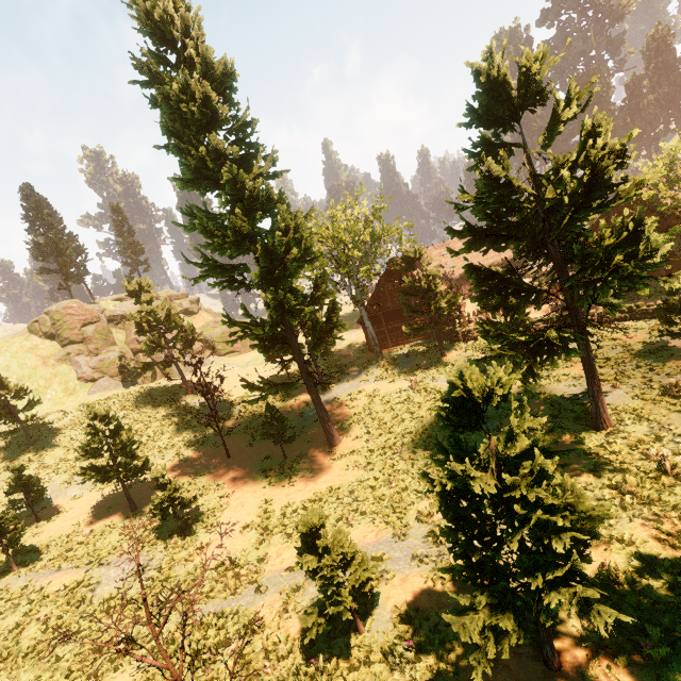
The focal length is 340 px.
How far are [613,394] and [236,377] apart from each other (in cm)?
3247

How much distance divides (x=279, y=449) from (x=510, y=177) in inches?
760

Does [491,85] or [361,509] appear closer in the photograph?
[491,85]

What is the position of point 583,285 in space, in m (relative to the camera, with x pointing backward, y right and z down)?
(-10.95, 7.82, -1.76)

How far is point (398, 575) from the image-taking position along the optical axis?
33.1 ft

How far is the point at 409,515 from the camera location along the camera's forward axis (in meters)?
13.6

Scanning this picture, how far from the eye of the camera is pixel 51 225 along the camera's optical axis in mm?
43719

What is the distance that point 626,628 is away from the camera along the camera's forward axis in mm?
6809

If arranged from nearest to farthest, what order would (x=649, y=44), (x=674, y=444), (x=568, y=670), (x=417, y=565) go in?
(x=568, y=670) → (x=417, y=565) → (x=674, y=444) → (x=649, y=44)

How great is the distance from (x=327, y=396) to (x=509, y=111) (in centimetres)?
2028

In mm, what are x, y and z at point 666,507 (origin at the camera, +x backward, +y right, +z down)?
(-9359, 8965, 4577)

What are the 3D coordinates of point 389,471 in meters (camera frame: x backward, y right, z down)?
(-16.69, 2.42, 6.44)

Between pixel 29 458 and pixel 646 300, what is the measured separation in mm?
46086

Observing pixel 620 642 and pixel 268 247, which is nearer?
pixel 620 642

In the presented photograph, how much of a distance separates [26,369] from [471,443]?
1721 inches

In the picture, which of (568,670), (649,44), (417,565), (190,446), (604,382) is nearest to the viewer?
(568,670)

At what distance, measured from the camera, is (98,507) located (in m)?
19.8

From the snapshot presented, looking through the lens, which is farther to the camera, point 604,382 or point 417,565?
point 604,382

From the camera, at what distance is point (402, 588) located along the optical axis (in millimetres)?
9492

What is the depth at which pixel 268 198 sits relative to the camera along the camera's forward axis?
1549cm

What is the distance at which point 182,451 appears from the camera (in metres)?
24.4

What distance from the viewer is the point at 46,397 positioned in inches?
1359

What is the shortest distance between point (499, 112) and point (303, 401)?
69.8 feet
